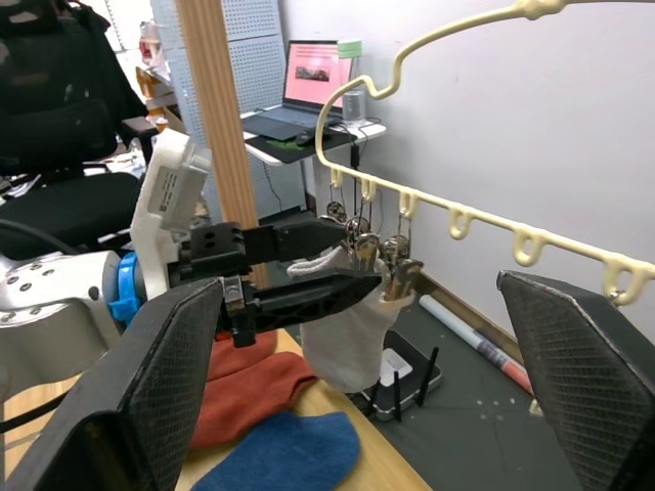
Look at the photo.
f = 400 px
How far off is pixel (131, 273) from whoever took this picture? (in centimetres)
The depth is 21.4cm.

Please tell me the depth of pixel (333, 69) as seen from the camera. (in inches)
The depth is 50.6in.

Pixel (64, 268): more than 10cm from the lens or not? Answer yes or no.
Yes

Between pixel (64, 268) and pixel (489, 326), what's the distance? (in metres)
Just about 1.164m.

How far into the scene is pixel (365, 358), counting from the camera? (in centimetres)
I'd estimate 33.9cm.

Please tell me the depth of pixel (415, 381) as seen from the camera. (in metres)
Close to 1.033m.

